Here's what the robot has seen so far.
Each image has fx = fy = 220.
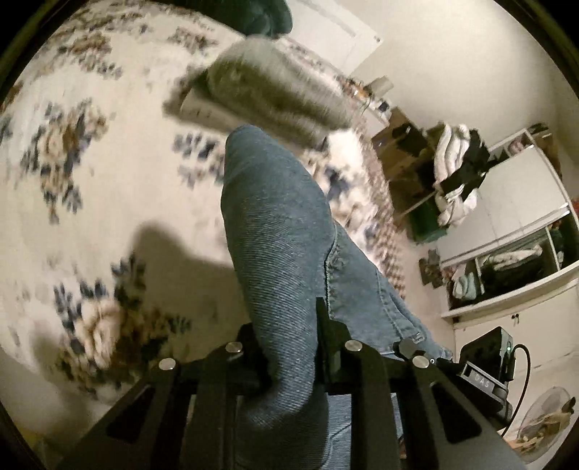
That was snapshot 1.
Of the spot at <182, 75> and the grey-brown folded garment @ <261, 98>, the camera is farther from the spot at <182, 75>.
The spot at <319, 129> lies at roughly 0.389 metres from the camera.
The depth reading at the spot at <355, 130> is 0.780 metres.
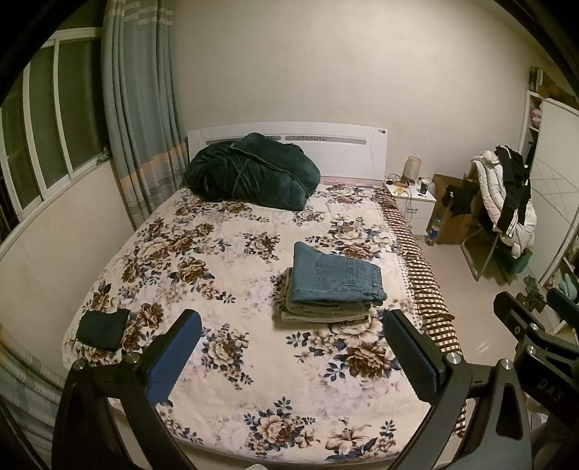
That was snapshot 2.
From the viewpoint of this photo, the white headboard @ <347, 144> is 1.662 metres away.
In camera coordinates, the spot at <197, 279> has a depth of 0.897 metres.
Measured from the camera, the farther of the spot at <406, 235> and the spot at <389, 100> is the spot at <389, 100>.
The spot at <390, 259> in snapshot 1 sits 0.578 metres from the camera.
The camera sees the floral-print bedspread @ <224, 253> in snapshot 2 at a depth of 1.029 metres.
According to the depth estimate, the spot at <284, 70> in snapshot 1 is 0.302 metres from the camera.
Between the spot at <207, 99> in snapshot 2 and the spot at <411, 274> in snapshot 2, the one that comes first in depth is the spot at <411, 274> in snapshot 2.
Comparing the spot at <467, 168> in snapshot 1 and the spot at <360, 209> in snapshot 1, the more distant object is the spot at <467, 168> in snapshot 1.
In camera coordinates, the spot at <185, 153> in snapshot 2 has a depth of 1.798 metres.
